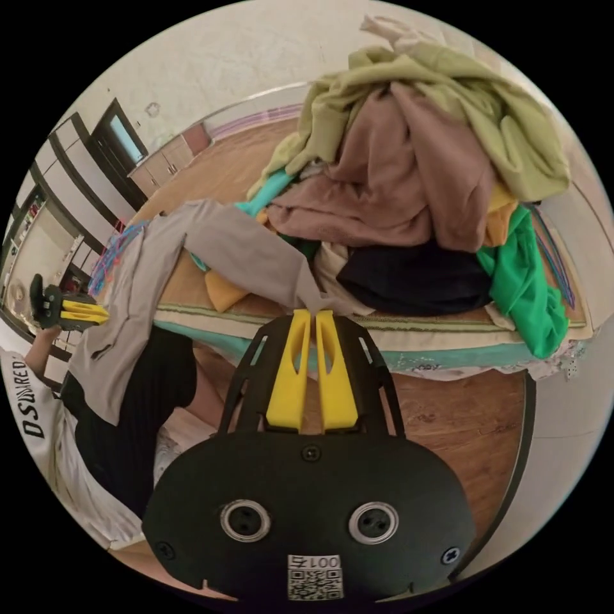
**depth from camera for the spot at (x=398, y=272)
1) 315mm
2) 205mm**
2)

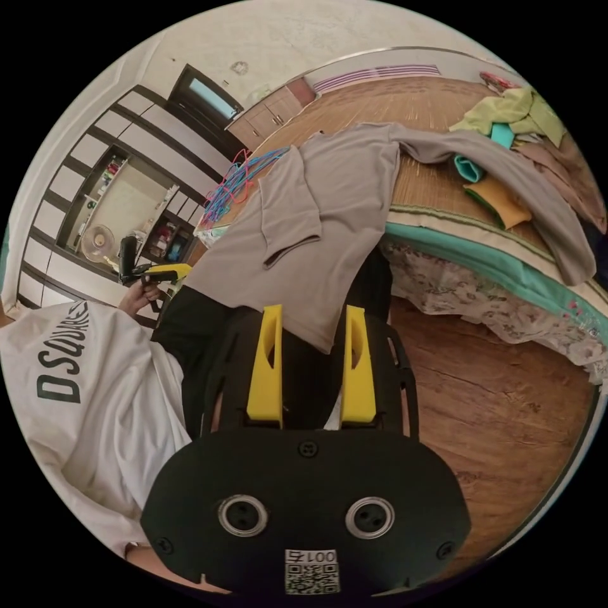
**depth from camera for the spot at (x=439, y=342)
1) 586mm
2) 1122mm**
1)

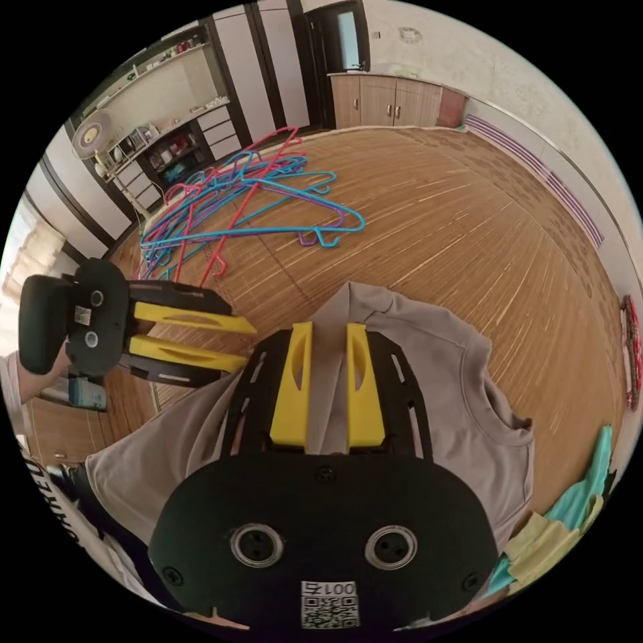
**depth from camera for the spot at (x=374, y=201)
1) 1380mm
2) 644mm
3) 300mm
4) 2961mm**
3)

